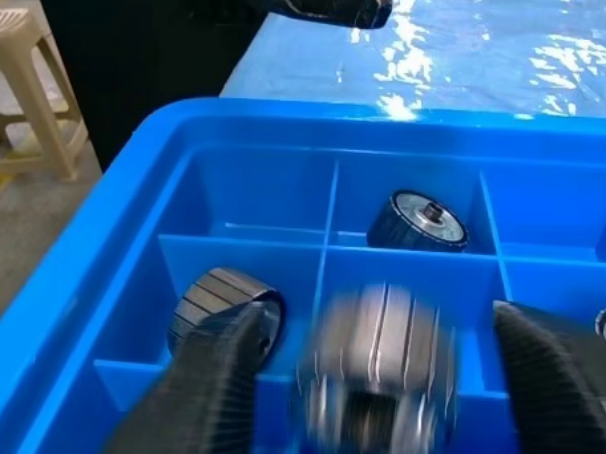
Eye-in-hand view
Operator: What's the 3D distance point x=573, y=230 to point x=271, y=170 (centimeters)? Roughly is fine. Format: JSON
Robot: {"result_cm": 11}
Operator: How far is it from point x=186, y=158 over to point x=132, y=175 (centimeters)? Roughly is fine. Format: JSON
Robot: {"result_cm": 3}
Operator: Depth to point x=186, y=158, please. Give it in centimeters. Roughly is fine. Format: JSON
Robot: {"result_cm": 18}
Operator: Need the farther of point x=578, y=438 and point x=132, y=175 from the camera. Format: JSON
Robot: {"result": "point x=132, y=175"}
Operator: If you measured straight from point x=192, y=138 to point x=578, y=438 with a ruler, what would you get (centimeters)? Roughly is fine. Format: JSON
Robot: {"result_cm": 15}
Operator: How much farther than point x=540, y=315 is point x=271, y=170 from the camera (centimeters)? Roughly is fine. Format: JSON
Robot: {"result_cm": 10}
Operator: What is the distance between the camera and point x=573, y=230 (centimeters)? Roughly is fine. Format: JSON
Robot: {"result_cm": 19}
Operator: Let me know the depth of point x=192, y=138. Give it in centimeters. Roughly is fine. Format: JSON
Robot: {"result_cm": 18}
